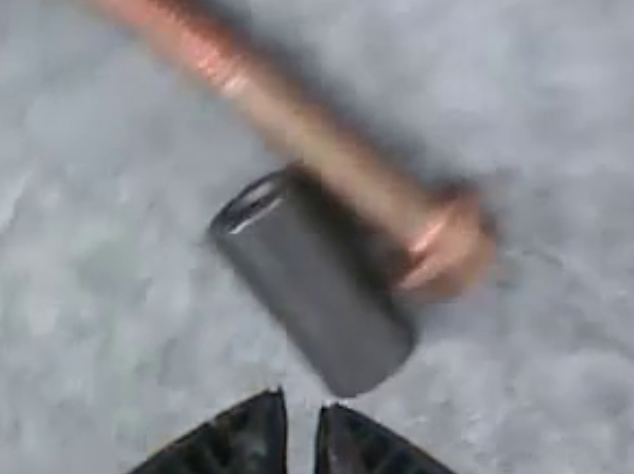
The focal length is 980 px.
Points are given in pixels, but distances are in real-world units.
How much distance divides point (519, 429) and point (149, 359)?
0.213ft

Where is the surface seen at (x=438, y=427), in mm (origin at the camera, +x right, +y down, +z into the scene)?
(21, 33, 170)

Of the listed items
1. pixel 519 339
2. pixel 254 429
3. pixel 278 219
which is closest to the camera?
pixel 254 429

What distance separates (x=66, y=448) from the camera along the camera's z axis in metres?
0.18

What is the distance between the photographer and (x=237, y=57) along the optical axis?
5.66 inches

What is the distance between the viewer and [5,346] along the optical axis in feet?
0.56

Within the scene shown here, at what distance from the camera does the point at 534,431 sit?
170 mm

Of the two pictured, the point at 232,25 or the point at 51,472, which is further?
the point at 51,472

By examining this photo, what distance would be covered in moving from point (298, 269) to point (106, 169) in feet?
0.12

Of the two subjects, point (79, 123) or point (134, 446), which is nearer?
point (79, 123)

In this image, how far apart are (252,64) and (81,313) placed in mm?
53

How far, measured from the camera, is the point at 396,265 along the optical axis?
15.2cm

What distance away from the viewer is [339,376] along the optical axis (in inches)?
6.03

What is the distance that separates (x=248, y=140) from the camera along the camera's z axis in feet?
0.51

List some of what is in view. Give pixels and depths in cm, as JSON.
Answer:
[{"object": "bolt", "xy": [280, 116], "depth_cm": 14.5}, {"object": "black sleeve", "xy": [315, 304], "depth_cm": 14.8}]

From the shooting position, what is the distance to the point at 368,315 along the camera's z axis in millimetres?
150

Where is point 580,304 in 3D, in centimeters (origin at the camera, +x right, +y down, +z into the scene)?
(4.4, 1.1, 16.1)

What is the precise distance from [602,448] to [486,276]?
3.9 cm
